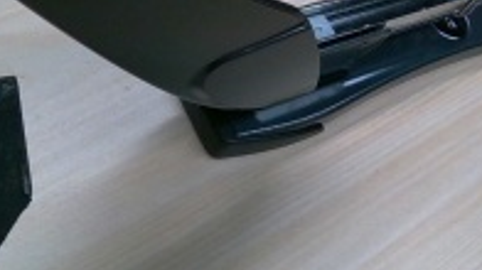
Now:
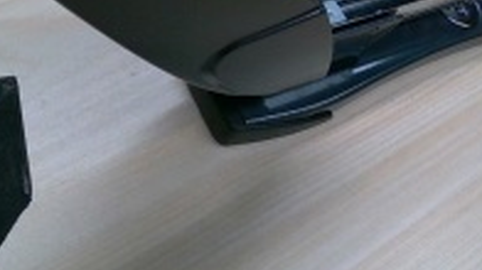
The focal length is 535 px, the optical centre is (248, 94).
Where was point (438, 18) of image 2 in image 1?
[428, 31]
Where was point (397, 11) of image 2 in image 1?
[384, 25]
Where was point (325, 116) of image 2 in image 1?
[317, 128]
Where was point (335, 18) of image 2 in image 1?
[323, 33]
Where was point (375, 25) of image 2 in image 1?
[362, 40]
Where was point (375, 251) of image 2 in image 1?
[365, 262]
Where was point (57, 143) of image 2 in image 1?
[51, 157]
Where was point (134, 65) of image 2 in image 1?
[127, 79]
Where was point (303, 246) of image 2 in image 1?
[294, 258]
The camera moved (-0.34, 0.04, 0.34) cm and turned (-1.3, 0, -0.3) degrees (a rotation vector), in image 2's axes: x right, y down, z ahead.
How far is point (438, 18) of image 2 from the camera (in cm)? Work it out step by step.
Match in image 1: (428, 31)
Lens distortion: small
Without the rotation = (428, 31) rotated by (1.3, 0, 0.3) degrees = (429, 20)
Disparity in x = 429 - 438 = -9 px, too small to triangulate
Estimated depth ≈ 24.7 cm
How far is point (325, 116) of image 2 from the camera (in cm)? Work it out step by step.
Match in image 1: (317, 128)
Lens distortion: small
Without the rotation = (317, 128) rotated by (1.3, 0, 0.3) degrees = (317, 116)
Disparity in x = 317 - 325 = -8 px, too small to triangulate
Estimated depth ≈ 22.0 cm
